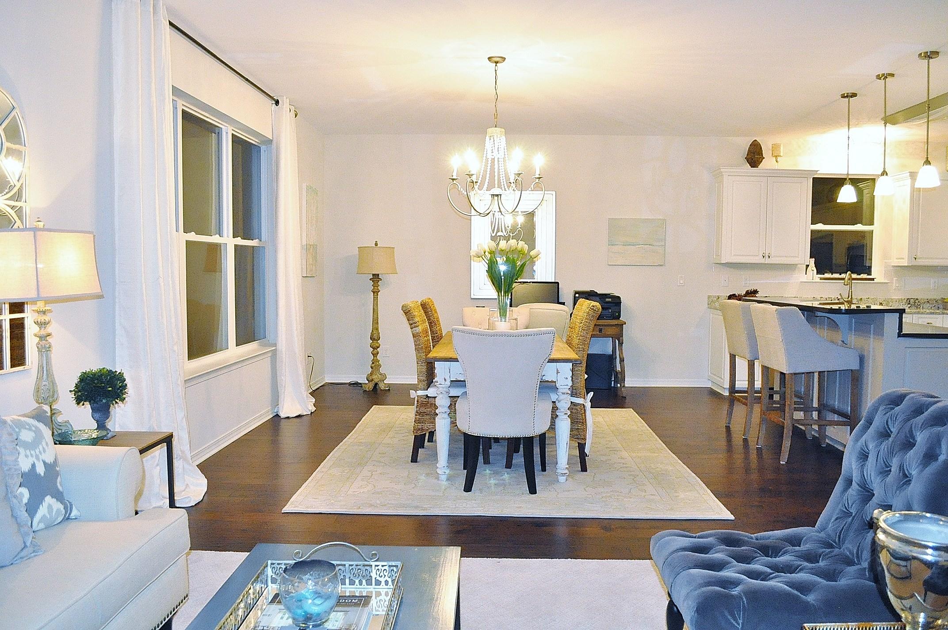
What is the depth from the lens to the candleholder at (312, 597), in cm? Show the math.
Edges: (309, 559), (309, 628)
Actual size parallel to the image plane ≈ 16.0 cm
Size in pixels = 628 - 559 = 69 px
Focal length ≈ 710 px
Depth = focal length * actual size / size in pixels = 710 * 16.0 / 69 = 164.6 cm
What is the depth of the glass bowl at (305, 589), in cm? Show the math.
Edges: (309, 559), (309, 627)
Actual size parallel to the image plane ≈ 15.9 cm
Size in pixels = 627 - 559 = 68 px
Depth = focal length * actual size / size in pixels = 710 * 15.9 / 68 = 166.0 cm
